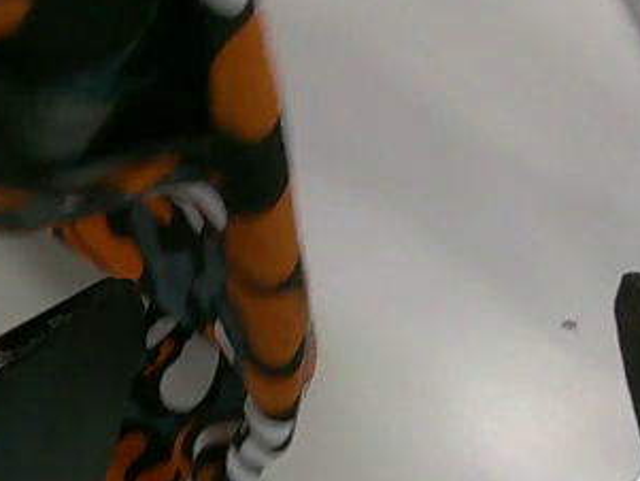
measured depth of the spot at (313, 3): 0.517 m
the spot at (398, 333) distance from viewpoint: 0.434 m
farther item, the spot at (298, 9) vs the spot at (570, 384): the spot at (298, 9)
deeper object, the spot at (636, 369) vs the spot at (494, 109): the spot at (494, 109)
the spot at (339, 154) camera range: 0.475 m
